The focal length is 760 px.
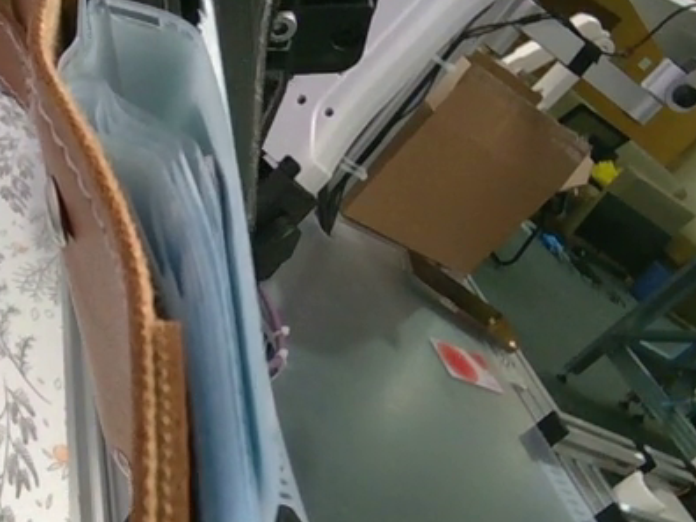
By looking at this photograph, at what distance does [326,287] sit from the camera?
0.760 meters

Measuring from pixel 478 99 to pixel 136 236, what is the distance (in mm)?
860

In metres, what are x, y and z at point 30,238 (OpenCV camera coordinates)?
(-0.223, -0.016, 0.506)

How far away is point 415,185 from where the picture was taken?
948 mm

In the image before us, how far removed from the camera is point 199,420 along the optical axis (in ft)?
0.252

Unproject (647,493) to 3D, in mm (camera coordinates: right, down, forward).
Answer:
(300, 238, 843)

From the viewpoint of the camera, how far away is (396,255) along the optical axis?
965mm

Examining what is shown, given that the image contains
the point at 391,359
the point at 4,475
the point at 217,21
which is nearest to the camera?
the point at 217,21

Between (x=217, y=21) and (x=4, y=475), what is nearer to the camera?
(x=217, y=21)

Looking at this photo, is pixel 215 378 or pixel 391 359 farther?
pixel 391 359

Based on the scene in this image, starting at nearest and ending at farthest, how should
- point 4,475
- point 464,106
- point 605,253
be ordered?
1. point 4,475
2. point 464,106
3. point 605,253

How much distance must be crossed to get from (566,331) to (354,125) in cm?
372.5

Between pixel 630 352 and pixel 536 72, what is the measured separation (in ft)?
10.044

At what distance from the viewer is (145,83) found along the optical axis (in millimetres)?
97

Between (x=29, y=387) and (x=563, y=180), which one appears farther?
(x=563, y=180)

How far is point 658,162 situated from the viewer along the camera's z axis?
606.5 centimetres

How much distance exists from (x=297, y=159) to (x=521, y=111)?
0.539 m

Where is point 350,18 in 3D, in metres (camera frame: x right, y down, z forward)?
(0.000, -0.054, 0.174)

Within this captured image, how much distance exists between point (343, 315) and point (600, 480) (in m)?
0.333

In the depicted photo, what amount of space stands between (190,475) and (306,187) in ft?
1.287

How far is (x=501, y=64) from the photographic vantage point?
1.025 meters

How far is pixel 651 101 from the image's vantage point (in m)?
0.875

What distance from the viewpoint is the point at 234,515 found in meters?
0.073
